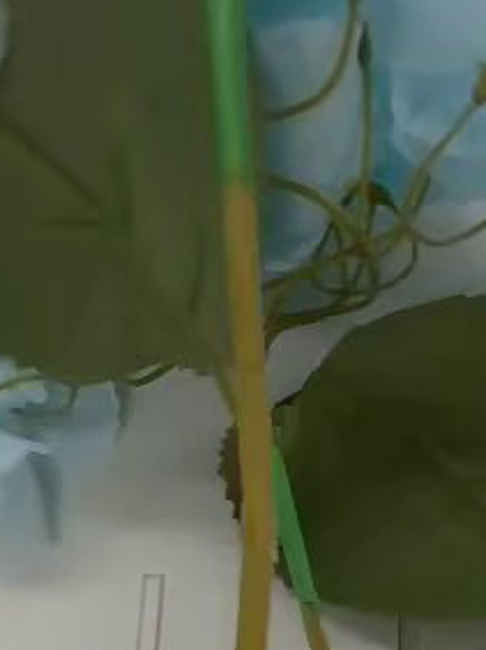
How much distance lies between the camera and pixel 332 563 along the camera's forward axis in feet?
0.665

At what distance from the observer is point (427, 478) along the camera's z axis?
0.206 meters

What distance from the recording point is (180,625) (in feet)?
0.689

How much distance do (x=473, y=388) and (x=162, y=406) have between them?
7.7 cm

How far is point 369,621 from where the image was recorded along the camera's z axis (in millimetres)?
205

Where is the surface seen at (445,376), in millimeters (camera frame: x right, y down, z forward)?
(47, 12, 212)

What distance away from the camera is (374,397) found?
0.213 metres

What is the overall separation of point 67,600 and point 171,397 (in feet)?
0.189

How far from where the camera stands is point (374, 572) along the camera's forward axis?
0.200m

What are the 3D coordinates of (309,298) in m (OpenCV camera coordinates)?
(0.017, -0.006, 0.232)

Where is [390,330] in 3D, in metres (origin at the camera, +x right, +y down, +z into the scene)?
(0.034, 0.002, 0.215)

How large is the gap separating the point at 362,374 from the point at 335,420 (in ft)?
0.042

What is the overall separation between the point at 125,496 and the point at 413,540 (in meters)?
0.072

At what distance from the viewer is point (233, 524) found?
0.219 m

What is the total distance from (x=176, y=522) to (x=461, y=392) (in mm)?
75

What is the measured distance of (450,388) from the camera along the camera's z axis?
21.1cm

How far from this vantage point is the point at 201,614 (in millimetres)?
211
